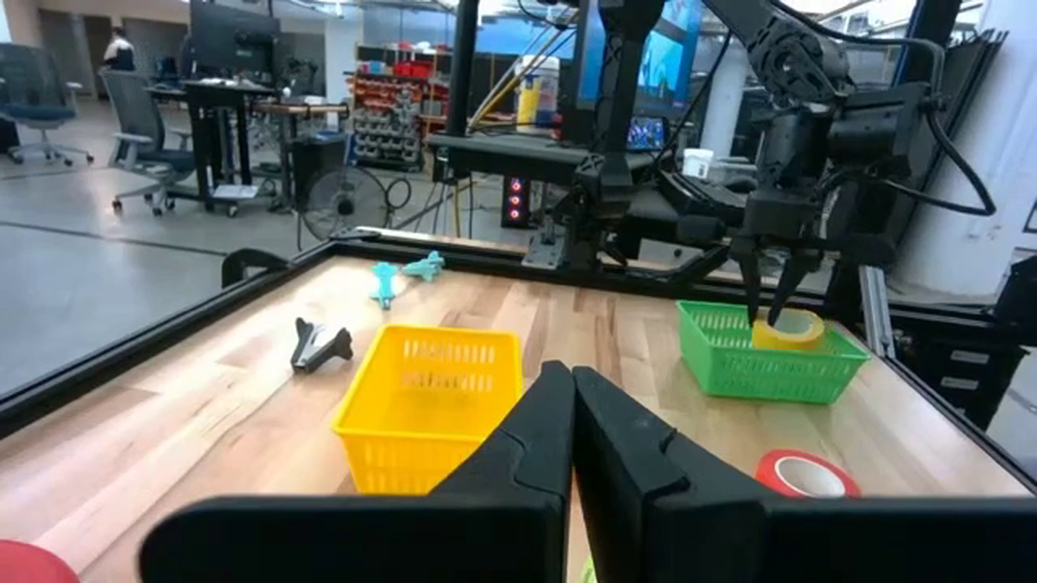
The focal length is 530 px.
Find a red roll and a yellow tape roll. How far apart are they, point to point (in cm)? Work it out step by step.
Red roll: pixel (798, 475), depth ≈ 37.1 cm
Yellow tape roll: pixel (798, 331), depth ≈ 52.5 cm
Difference in the image plane ≈ 12.3 cm
Depth difference = 52.5 - 37.1 = 15.4 cm
Distance = √(difference in the image plane² + depth difference²) = √(12.3² + 15.4²) = 19.7 cm
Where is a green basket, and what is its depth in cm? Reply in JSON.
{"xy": [739, 371], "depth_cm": 49.3}
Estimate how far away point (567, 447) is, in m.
0.07
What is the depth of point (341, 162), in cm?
347.6
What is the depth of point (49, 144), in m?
3.82
